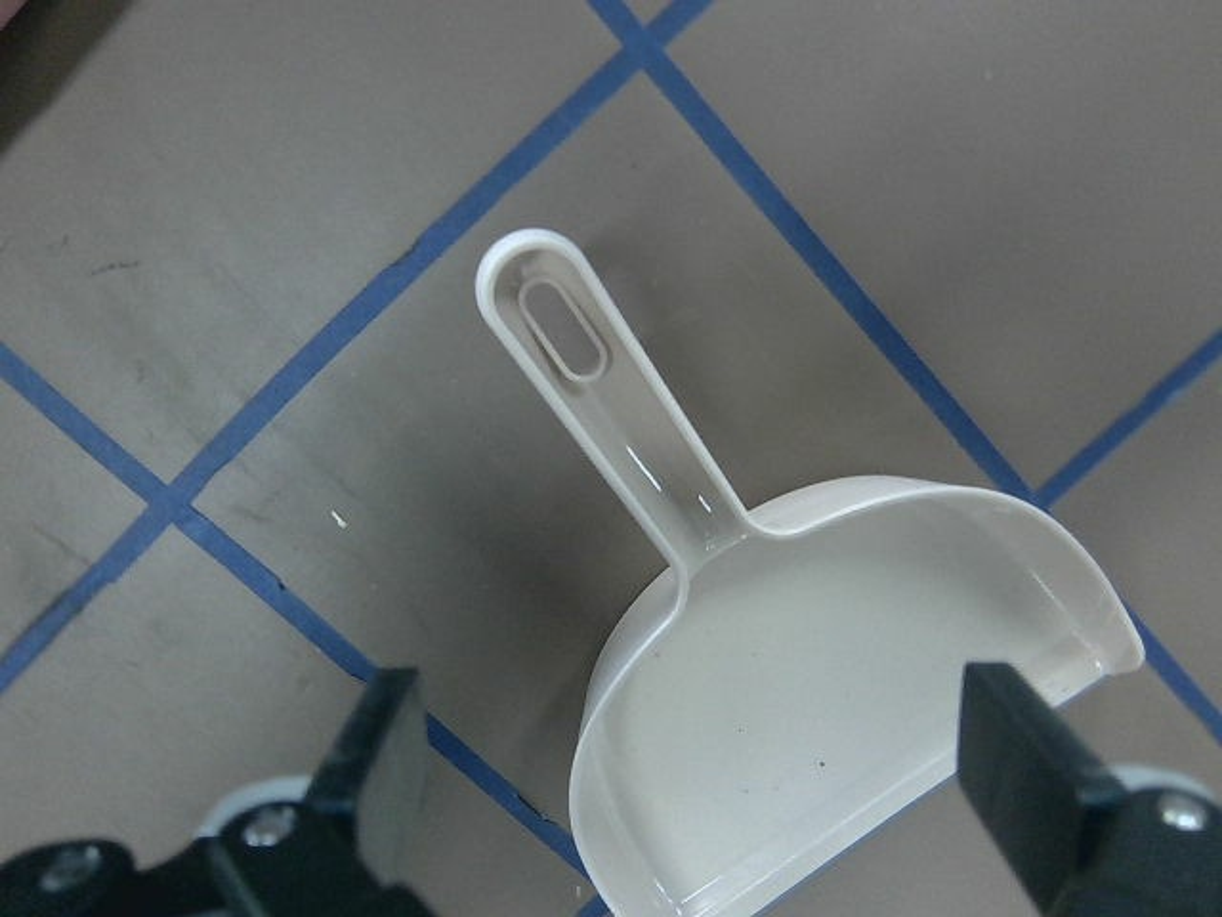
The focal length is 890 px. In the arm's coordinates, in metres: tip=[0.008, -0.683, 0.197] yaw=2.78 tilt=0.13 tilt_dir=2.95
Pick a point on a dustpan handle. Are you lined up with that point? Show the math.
Dustpan handle: pixel (541, 295)
Going straight down, the gripper lands at: (604, 468)
Offset right in the image ~ -0.022 m
Offset up in the image ~ 0.067 m
Image right, in the arm's axes = (cos(yaw), sin(yaw)) = (cos(2.78), sin(2.78)) = (-0.935, 0.354)
Image up, in the arm's axes = (-sin(yaw), cos(yaw)) = (-0.354, -0.935)
Move = offset right * image right + offset up * image up = -0.022 * (-0.935, 0.354) + 0.067 * (-0.354, -0.935) = (-0.003, -0.070) m
Goal = tip + move = (0.008, -0.683) + (-0.003, -0.070) = (0.005, -0.753) m
Distance to move = sqrt((-0.003)**2 + (-0.070)**2) = 0.070 m
Lined up (within 0.02 m)? 0.070 >= 0.02, so no
